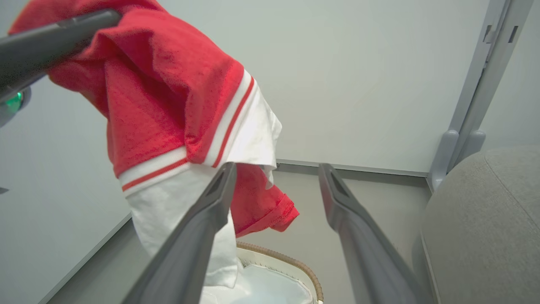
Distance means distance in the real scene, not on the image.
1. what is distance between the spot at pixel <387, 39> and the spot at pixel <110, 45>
Close to 59.5 centimetres.
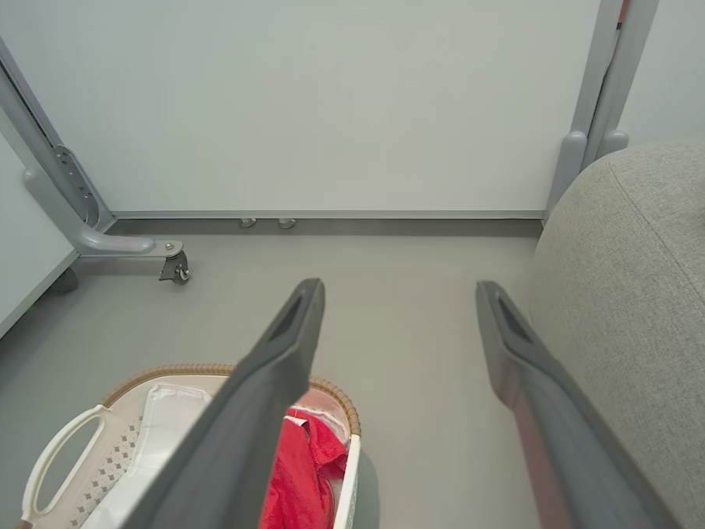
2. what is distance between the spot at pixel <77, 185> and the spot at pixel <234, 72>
Close to 44.4 centimetres.
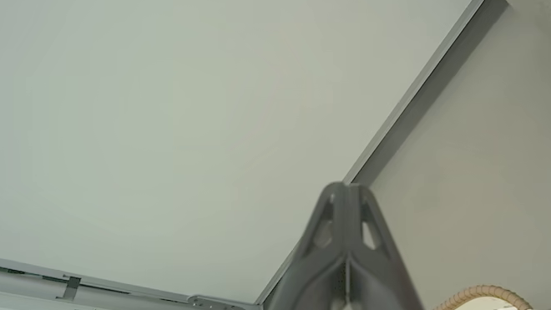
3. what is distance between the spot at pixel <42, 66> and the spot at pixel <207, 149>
Close to 27.7 centimetres.
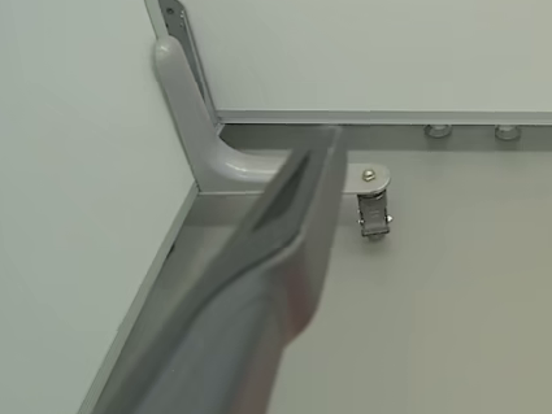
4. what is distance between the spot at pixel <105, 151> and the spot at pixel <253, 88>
Close to 26.4 centimetres.
